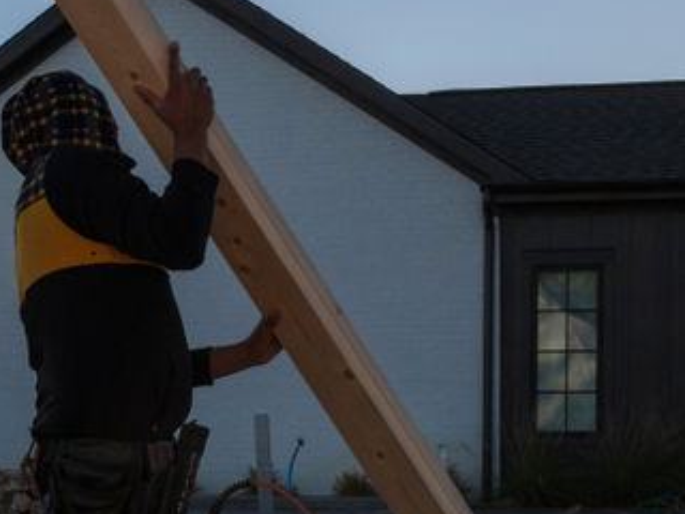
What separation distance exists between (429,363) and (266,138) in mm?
3160

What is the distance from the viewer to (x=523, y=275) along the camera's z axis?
14.6 m

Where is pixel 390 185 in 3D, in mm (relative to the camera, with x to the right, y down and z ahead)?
(542, -796, 14903)

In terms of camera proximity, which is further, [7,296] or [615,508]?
[7,296]

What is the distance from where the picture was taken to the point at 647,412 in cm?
1407

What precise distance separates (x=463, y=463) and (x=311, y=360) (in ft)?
37.6

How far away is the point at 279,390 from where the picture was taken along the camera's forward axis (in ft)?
49.2

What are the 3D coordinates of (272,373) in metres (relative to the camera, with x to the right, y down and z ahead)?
(-0.78, 1.31, 14.93)

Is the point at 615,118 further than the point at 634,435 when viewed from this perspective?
Yes

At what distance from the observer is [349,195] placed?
1497 centimetres

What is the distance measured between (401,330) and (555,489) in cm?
256

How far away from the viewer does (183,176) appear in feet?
9.62

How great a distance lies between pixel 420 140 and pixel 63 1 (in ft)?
39.0

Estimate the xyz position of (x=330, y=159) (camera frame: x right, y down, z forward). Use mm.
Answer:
(-128, -1093, 15070)

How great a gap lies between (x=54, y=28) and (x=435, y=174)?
15.4 feet

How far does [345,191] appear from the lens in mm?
14991

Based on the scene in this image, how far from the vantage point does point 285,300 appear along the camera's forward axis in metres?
3.25

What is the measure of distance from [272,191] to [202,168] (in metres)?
12.0

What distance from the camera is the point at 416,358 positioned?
48.2 ft

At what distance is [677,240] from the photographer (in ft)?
47.1
